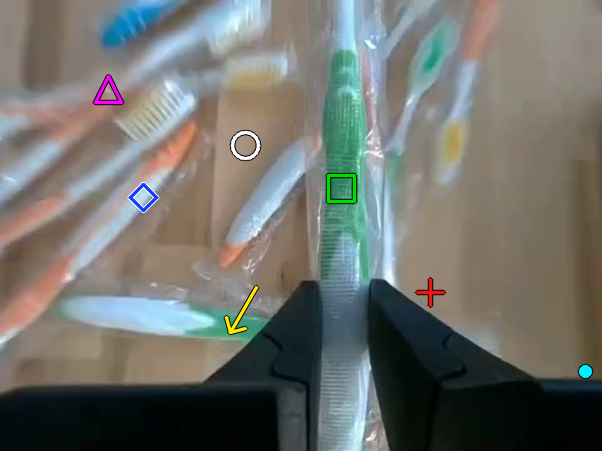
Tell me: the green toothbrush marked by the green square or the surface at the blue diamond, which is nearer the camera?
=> green toothbrush marked by the green square
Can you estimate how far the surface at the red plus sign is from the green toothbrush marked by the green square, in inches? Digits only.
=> 4.0
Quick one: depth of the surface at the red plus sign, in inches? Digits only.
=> 7.4
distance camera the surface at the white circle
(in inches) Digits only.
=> 7.3
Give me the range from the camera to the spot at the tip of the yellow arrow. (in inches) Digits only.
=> 6.8
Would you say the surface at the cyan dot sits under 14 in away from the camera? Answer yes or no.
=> yes
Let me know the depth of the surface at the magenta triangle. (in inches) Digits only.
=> 6.9
